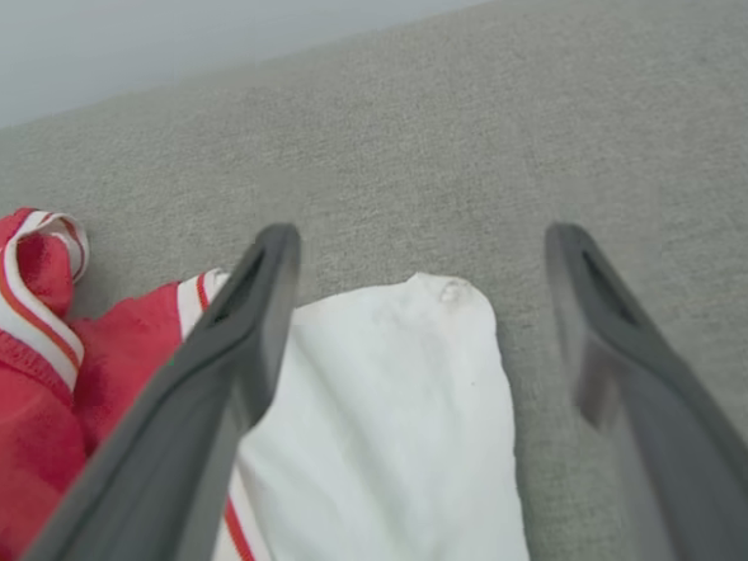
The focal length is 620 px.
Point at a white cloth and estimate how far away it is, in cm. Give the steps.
Position in the image: (375, 456)
Endpoints: (250, 495), (513, 466)
Apparent span = sqrt((513 - 250)^2 + (495 - 466)^2) = 265 px
Physical span: about 8.1 cm
Depth = focal length * physical span / apparent span = 620 * 8.1 / 265 = 19.0 cm
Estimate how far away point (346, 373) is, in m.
0.210
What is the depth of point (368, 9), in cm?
58.3
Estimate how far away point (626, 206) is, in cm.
24.0
